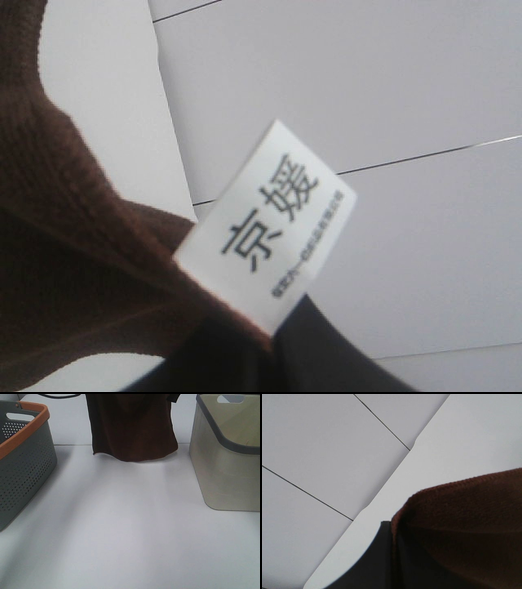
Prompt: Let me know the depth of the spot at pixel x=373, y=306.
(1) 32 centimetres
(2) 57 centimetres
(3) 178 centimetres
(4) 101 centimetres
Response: 2

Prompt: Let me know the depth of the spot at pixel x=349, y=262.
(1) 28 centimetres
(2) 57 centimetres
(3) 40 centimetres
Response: 2

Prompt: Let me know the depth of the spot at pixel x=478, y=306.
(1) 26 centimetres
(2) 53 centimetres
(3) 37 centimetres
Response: 2

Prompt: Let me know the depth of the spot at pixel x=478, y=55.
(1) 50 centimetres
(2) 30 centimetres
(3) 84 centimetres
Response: 1

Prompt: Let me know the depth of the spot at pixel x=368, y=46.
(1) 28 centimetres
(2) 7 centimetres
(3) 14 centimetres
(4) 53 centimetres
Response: 4

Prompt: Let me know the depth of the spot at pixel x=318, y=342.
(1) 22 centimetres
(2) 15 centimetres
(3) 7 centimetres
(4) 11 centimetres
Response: 3

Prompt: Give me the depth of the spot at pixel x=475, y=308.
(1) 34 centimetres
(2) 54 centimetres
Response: 2

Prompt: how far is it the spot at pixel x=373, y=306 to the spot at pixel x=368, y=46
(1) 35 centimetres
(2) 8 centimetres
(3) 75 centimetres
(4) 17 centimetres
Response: 1

